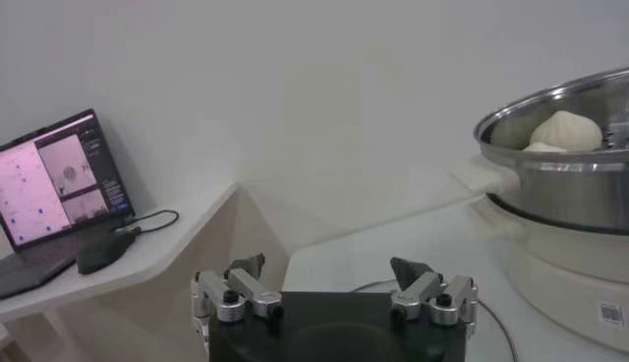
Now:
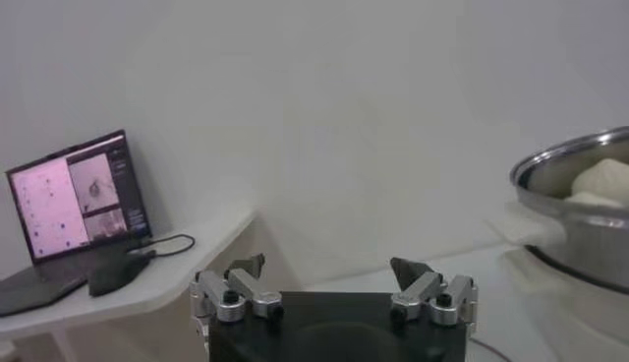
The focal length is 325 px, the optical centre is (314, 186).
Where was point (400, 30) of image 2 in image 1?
out of view
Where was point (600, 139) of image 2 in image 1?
[553, 93]
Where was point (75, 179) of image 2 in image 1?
[47, 163]
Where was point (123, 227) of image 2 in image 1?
[104, 208]
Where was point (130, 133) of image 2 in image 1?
[100, 112]
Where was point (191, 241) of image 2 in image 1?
[174, 215]
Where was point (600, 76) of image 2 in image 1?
[560, 31]
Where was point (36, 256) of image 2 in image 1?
[17, 243]
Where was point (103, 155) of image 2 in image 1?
[74, 136]
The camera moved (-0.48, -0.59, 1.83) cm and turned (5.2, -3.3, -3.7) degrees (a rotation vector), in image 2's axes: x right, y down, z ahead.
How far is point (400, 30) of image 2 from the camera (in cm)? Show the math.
Match in image 1: out of view, so can't triangulate
Depth by eye ≈ 61.3 cm
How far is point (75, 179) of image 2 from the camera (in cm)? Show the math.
Match in image 1: (47, 163)
Lens distortion: small
Corrected for the turn = (47, 163) rotated by (-5.2, 3.3, 3.7) degrees = (79, 177)
Shift in x = 79 - 75 = 4 px, too small to triangulate
Depth by eye ≈ 75.8 cm
